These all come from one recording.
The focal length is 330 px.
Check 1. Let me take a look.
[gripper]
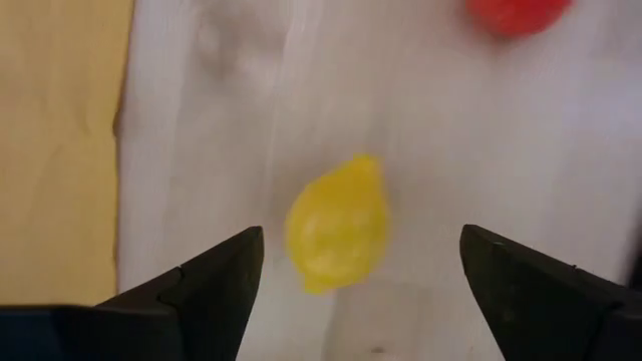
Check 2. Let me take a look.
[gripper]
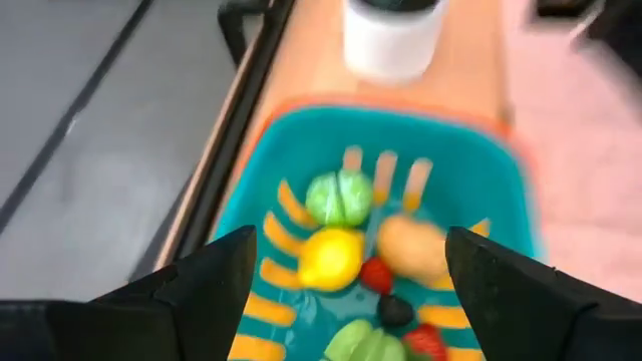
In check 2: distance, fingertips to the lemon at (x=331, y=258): 11.1 cm
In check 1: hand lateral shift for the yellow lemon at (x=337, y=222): 0.5 cm left
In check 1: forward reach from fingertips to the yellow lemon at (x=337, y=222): 2.1 cm
